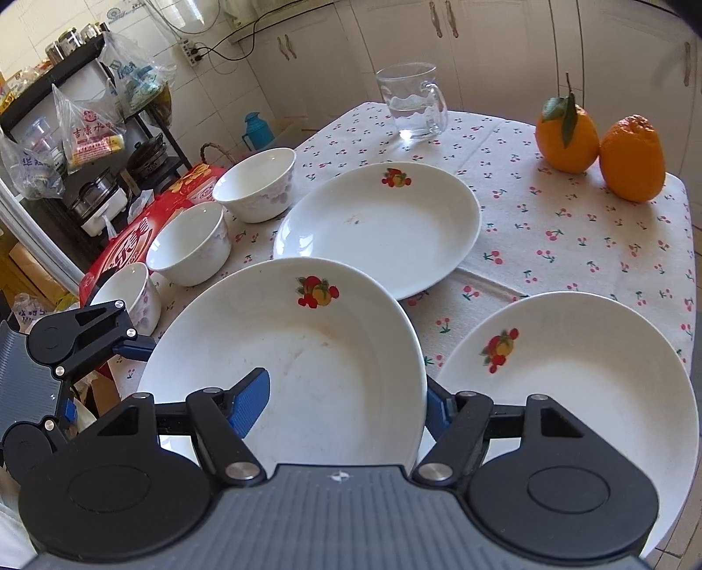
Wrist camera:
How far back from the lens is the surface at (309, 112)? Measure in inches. ~61.8 in
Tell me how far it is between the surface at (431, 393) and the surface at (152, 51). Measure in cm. ~187.1 cm
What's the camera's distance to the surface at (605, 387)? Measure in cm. ~15.5 cm
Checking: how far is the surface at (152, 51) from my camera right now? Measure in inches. ~42.0 in
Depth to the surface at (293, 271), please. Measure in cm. ~17.7 cm
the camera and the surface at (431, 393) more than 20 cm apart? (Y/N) N
